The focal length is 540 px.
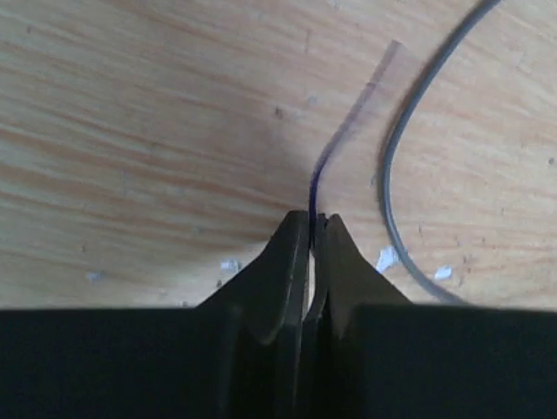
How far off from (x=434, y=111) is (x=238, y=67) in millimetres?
63

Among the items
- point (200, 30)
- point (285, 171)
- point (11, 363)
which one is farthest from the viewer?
point (285, 171)

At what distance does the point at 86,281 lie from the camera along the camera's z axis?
141 mm

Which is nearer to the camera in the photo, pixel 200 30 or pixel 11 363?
pixel 11 363

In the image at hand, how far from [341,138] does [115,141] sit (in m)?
0.061

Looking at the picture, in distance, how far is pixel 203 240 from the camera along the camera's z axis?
0.148m

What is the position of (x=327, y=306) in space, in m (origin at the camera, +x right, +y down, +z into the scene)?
(0.008, 0.015, 0.084)

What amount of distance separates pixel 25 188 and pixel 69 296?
0.030m

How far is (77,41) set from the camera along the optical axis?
0.121 m

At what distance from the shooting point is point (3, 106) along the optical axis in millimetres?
121

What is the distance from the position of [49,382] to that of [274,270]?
67 millimetres

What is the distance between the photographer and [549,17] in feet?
0.536

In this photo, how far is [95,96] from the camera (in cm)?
12.6

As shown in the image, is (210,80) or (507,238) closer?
(210,80)

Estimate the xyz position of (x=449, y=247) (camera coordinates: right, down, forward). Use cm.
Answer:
(5.8, 1.3, 18.0)

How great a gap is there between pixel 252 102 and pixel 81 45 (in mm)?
43

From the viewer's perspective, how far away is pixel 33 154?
4.96 inches

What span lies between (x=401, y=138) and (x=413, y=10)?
3.8 centimetres

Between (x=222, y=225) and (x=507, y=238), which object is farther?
(x=507, y=238)

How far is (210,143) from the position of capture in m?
0.139

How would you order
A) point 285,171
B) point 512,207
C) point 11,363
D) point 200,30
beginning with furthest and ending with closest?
point 512,207 > point 285,171 > point 200,30 > point 11,363

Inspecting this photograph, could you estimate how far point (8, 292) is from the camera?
0.135 m

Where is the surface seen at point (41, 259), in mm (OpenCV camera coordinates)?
(-58, 12, 135)
